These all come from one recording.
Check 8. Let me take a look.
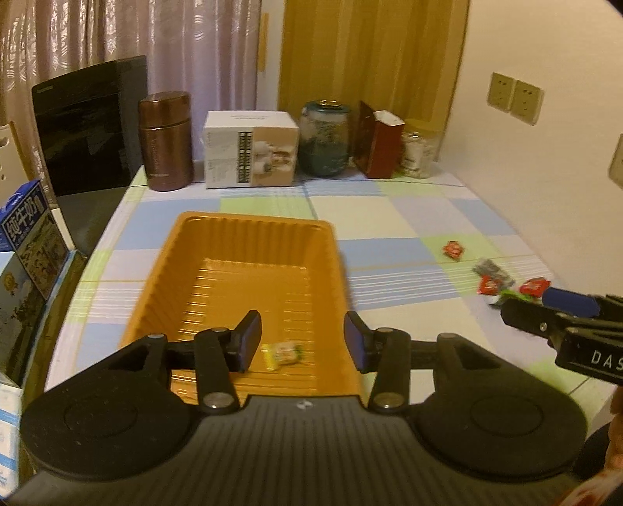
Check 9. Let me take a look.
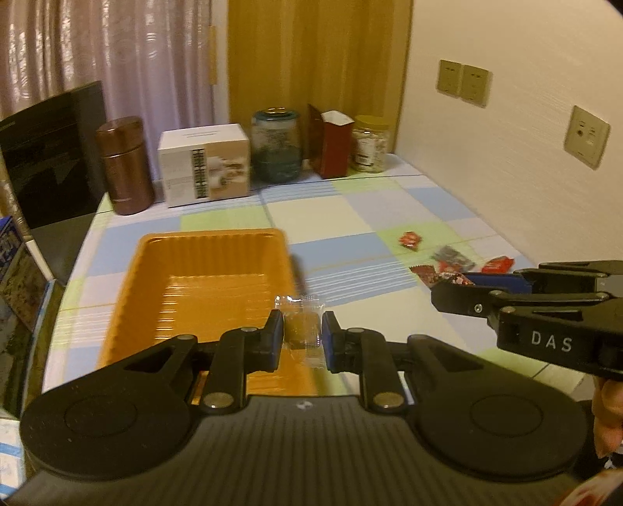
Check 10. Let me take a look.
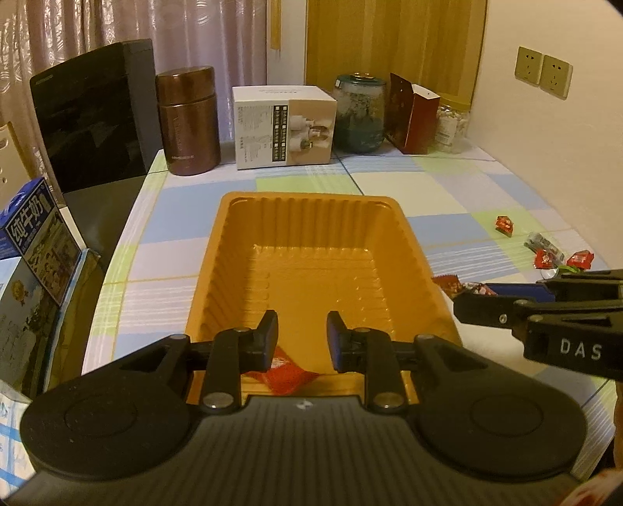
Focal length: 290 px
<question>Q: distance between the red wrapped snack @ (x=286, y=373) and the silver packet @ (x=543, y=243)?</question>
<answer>about 0.447 metres</answer>
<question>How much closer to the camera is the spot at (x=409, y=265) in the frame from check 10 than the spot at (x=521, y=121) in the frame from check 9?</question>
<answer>0.143 metres</answer>
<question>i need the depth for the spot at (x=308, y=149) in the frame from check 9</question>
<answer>about 0.735 metres</answer>
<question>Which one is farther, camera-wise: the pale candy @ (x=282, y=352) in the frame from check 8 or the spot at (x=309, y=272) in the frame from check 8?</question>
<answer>the spot at (x=309, y=272) in the frame from check 8</answer>
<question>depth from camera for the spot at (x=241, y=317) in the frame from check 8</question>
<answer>about 0.340 metres</answer>
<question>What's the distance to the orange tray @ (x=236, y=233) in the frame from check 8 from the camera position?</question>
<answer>about 0.395 metres</answer>
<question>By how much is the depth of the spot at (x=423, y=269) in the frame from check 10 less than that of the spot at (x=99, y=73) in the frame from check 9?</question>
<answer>0.740 metres</answer>
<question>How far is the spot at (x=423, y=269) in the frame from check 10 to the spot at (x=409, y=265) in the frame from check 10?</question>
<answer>about 0.021 metres</answer>
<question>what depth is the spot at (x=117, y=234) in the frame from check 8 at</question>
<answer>about 0.431 metres</answer>
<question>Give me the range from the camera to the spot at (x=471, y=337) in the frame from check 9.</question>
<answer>about 0.343 metres</answer>
